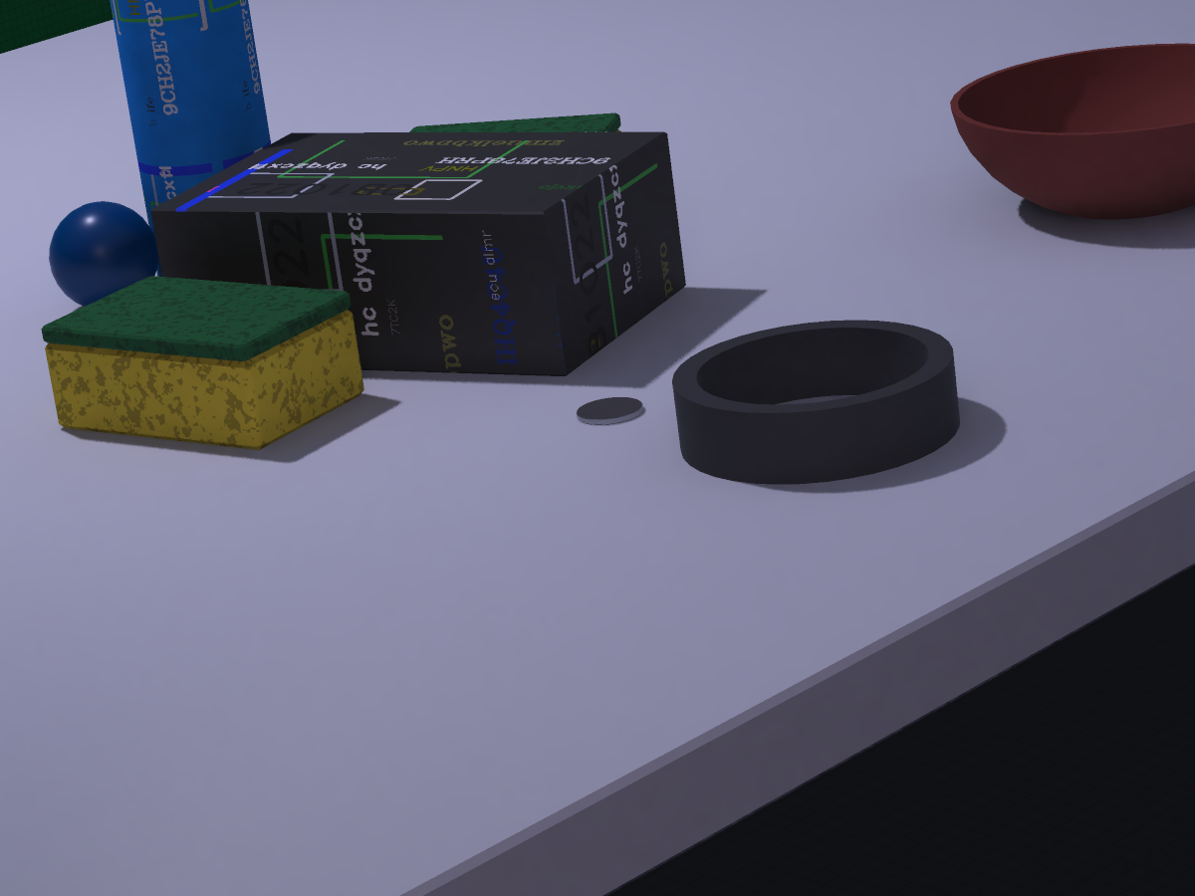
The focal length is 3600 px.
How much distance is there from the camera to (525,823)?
0.93m

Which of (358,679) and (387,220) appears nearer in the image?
(358,679)

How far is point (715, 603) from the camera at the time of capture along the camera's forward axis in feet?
3.45

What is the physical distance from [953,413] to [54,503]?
0.993 feet

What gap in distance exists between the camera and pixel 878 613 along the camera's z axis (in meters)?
1.03

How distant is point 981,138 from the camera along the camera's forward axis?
1.35 meters

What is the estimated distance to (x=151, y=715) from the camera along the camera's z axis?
102.5cm

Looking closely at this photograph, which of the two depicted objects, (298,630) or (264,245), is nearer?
(298,630)

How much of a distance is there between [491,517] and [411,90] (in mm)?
607

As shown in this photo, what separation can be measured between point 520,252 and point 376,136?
0.478 ft

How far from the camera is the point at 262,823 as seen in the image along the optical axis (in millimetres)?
945

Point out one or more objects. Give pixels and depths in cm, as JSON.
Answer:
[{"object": "coin", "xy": [609, 410], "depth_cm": 122.2}, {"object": "sponge", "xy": [204, 360], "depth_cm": 123.5}]

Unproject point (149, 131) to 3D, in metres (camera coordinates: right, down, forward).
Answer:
(-0.175, -0.123, 1.406)

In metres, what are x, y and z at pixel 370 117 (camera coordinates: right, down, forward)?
(-0.105, -0.153, 1.674)

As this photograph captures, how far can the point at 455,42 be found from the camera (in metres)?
1.80

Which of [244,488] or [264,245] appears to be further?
[264,245]

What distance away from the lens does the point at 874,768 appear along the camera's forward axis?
101.88 inches

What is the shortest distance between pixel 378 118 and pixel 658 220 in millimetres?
367
